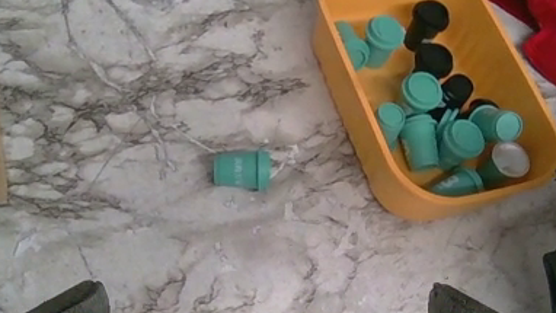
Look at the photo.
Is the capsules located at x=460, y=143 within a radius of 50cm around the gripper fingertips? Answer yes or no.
Yes.

